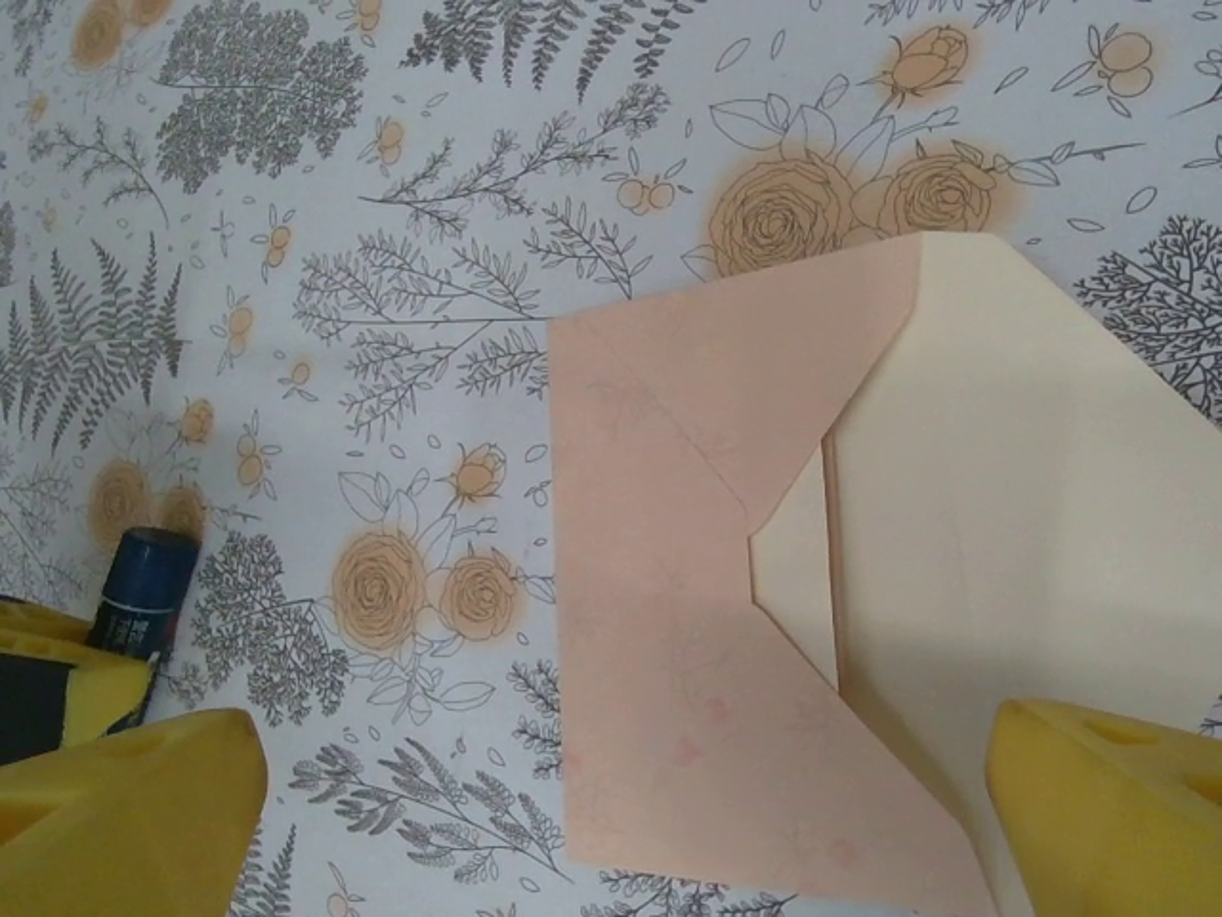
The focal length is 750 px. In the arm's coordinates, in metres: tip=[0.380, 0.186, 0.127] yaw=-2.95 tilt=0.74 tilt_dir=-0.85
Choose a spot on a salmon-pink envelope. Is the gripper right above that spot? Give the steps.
Salmon-pink envelope: at (707, 648)
Where the gripper would land: (798, 664)
Error right in the picture ≈ -0.025 m
Error up in the picture ≈ 0.004 m
Picture right, in the arm's axes = (cos(yaw), sin(yaw)) = (cos(-2.95), sin(-2.95)) = (-0.982, -0.190)
Picture up, in the arm's axes = (-sin(yaw), cos(yaw)) = (0.190, -0.982)
Move = error right * picture right + error up * picture up = -0.025 * (-0.982, -0.190) + 0.004 * (0.190, -0.982) = (0.025, 0.001) m
Goal = tip + move = (0.380, 0.186) + (0.025, 0.001) = (0.405, 0.187) m
Distance to move = sqrt(0.025^2 + 0.001^2) = 0.025 m
Lined up (within 0.02 m)? 0.025 >= 0.02, so no
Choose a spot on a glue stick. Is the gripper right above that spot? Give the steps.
Glue stick: at (144, 593)
Where the gripper would land: (798, 664)
Error right in the picture ≈ -0.237 m
Error up in the picture ≈ 0.022 m
Picture right, in the arm's axes = (cos(yaw), sin(yaw)) = (cos(-2.95), sin(-2.95)) = (-0.982, -0.190)
Picture up, in the arm's axes = (-sin(yaw), cos(yaw)) = (0.190, -0.982)
Move = error right * picture right + error up * picture up = -0.237 * (-0.982, -0.190) + 0.022 * (0.190, -0.982) = (0.237, 0.023) m
Goal = tip + move = (0.380, 0.186) + (0.237, 0.023) = (0.617, 0.209) m
Distance to move = sqrt(0.237^2 + 0.023^2) = 0.238 m
Lined up (within 0.02 m)? 0.238 >= 0.02, so no
